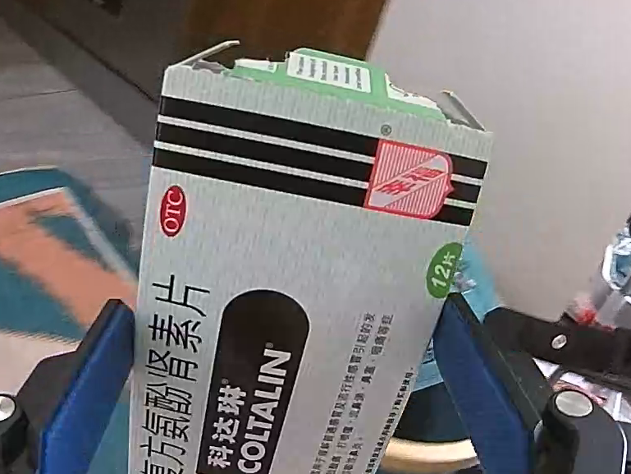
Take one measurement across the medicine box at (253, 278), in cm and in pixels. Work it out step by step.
Physical size ≈ 6.7 cm
Endpoints: (141, 257), (439, 314)
Size in pixels = sqrt((439 - 141)^2 + (314 - 257)^2) = 303 px
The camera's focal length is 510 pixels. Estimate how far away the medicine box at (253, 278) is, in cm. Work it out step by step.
Depth = focal length * physical size / size in pixels = 510 * 6.7 / 303 = 11.3 cm
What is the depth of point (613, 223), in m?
0.39
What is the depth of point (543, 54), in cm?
40.1
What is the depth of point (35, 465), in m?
0.06
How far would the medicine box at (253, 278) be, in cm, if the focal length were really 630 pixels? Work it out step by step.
Depth = focal length * physical size / size in pixels = 630 * 6.7 / 303 = 13.9 cm
